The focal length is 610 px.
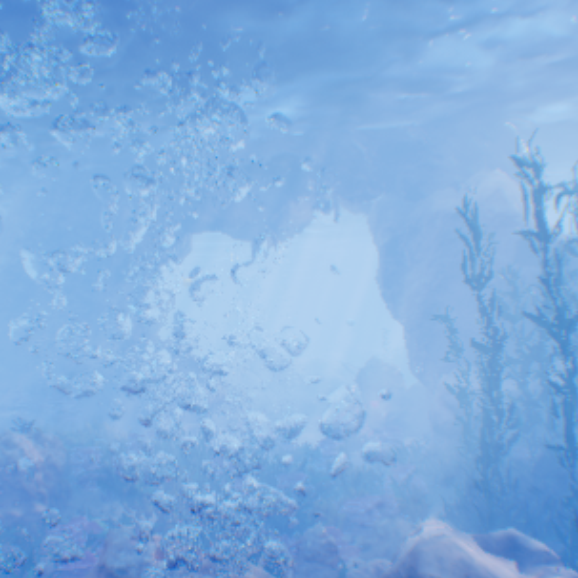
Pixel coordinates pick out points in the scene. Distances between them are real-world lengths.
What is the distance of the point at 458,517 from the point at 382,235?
45.0 ft

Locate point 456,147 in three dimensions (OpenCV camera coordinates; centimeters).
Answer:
(649, -551, 2616)

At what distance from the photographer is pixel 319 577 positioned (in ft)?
37.5

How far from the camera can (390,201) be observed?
28.3 metres

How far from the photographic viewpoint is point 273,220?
28.9 meters

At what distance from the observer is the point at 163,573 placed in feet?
29.5

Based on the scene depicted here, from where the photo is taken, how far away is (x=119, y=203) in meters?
26.5

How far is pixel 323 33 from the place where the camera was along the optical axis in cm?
1647

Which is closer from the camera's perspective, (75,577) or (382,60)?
(75,577)

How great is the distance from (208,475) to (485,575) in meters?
9.57

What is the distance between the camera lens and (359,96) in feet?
70.3

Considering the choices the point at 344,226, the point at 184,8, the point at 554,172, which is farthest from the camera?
the point at 344,226

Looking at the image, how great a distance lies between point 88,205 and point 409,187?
13.7m

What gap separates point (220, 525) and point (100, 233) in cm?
1672

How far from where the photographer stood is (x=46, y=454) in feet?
47.0

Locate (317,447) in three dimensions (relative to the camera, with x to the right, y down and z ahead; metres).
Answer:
(1.05, 6.50, 24.67)

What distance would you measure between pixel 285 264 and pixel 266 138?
55708mm

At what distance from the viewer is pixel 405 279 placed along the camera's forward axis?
84.7 ft

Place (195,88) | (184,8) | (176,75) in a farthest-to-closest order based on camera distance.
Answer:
(195,88), (176,75), (184,8)

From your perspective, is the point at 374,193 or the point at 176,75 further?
the point at 374,193

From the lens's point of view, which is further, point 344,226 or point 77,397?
point 344,226

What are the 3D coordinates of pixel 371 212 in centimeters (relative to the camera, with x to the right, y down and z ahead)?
(359, -340, 2949)

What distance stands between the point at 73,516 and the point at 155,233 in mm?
15039
